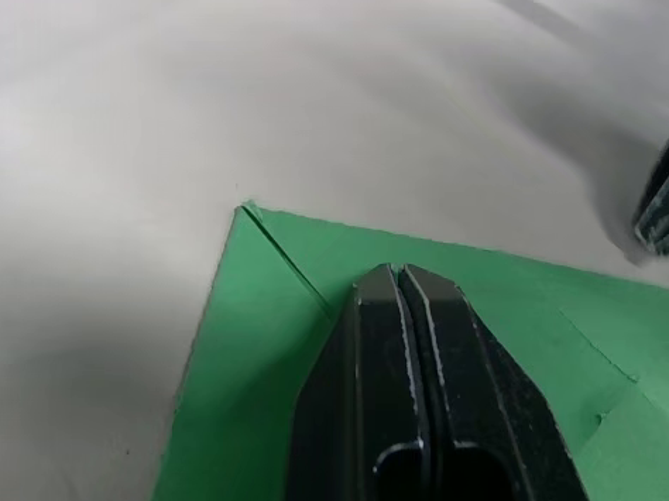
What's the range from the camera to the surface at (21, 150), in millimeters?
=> 113 millimeters, roughly.
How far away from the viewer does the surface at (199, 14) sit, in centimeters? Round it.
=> The camera is 15 centimeters from the surface at (199, 14).
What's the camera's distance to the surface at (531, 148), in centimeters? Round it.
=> Close to 14 centimeters.
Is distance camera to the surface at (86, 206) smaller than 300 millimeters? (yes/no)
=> yes
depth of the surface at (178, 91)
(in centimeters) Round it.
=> It's roughly 13 centimeters from the lens.
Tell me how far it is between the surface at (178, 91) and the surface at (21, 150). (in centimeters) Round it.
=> About 4 centimeters.
